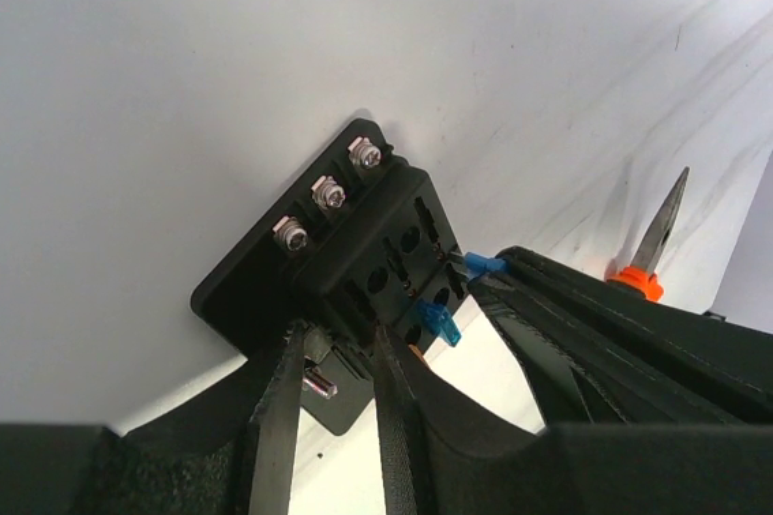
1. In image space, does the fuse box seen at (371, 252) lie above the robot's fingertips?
Yes.
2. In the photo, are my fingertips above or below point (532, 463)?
Above.
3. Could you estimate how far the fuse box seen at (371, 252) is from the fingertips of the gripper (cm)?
About 2.9 cm.
